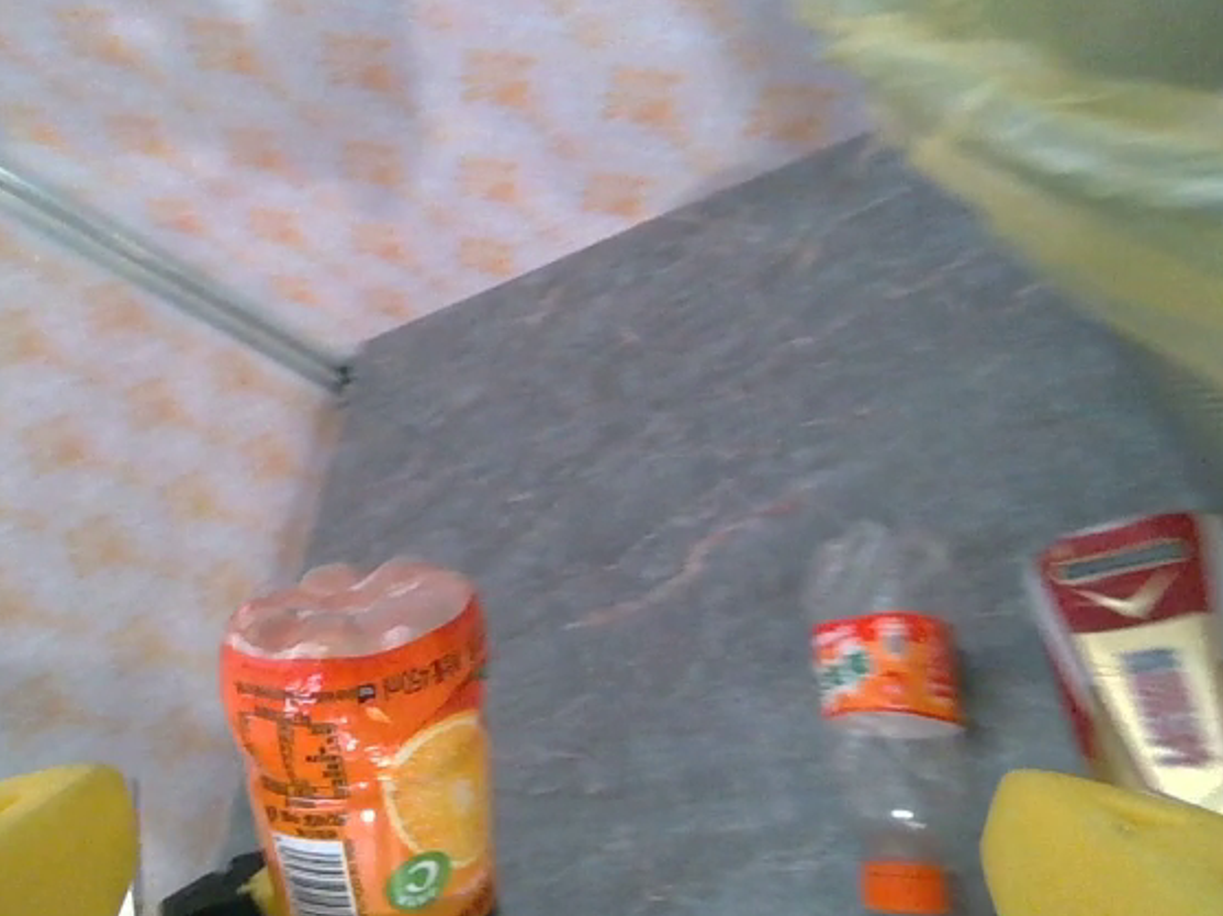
Q1. Which direction, right or left, gets the orange juice bottle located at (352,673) over to the orange label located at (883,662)?
A1. right

Q2. Is the orange label wider than a width of 0.1 meters? Reply YES or NO.
A2. NO

Q3. Would carrying the orange juice bottle to the orange label move it farther from the camera or closer to the camera?
A3. farther

